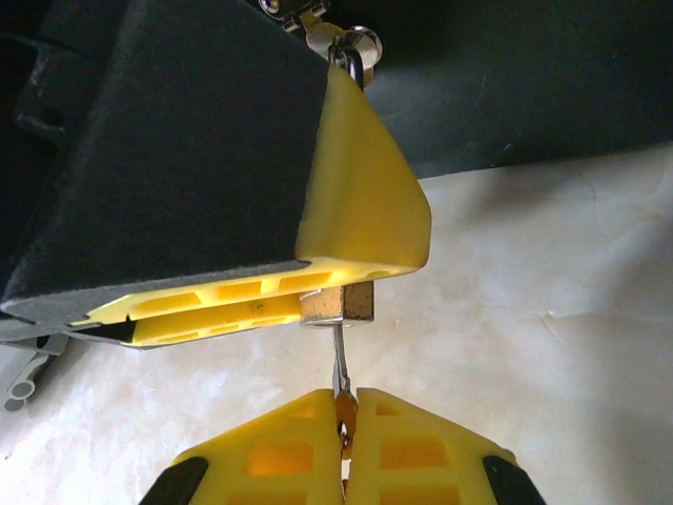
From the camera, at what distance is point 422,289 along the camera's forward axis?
0.132 m

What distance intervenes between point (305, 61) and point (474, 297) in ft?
0.270

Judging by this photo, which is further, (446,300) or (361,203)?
(446,300)

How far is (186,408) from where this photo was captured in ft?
0.543

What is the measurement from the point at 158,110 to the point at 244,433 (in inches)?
2.10

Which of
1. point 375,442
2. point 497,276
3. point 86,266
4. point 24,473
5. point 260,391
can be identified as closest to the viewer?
point 86,266

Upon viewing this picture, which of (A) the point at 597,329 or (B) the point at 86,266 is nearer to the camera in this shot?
(B) the point at 86,266

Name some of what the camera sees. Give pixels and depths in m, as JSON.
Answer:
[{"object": "thin key", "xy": [340, 368], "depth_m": 0.094}]

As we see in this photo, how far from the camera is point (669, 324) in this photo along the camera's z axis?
90 millimetres

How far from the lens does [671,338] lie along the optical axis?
0.290 feet

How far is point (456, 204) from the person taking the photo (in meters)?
0.143

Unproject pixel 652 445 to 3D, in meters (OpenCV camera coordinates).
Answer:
(0.062, 0.037, 0.081)

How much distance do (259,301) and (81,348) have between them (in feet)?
0.674

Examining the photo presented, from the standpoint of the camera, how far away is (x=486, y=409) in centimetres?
10.2

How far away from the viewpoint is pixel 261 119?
61 mm

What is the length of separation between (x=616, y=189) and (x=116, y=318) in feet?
0.411

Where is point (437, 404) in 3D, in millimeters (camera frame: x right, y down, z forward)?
(27, 39, 109)

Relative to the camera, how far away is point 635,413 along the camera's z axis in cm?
8.5
